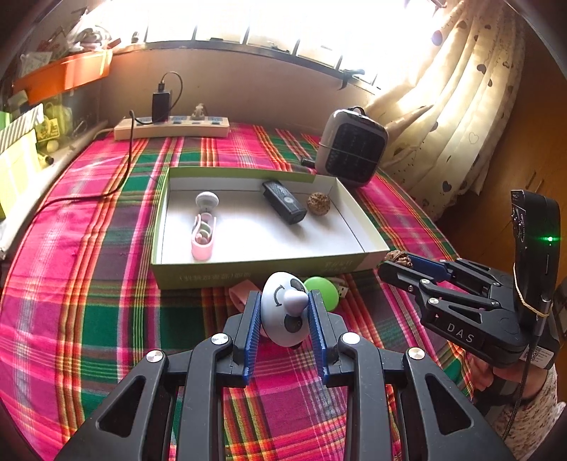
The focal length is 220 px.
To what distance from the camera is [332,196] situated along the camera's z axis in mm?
326

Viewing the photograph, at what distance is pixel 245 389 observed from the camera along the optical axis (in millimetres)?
130

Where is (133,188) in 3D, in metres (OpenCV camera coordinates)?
(-0.199, -0.070, 0.234)

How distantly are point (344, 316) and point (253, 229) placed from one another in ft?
0.439

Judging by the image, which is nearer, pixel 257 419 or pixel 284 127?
pixel 257 419

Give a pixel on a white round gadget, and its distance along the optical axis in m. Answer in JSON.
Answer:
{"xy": [285, 309], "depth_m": 0.110}

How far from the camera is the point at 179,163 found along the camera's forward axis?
0.300 metres

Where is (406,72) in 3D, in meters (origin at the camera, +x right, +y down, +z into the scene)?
(0.362, -0.494, 0.420)

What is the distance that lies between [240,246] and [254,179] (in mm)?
103

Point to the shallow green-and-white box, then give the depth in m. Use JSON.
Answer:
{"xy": [255, 270], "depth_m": 0.175}

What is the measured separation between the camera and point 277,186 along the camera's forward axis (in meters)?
0.271

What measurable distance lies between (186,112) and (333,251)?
1.721 ft

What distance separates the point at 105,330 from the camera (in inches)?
4.74

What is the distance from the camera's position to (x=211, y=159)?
1.070 feet

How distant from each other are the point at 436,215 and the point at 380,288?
0.881 m

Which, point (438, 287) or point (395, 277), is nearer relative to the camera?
point (438, 287)

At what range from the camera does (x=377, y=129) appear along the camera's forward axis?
315 mm

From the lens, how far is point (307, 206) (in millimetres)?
302

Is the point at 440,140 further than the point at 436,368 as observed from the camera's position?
Yes
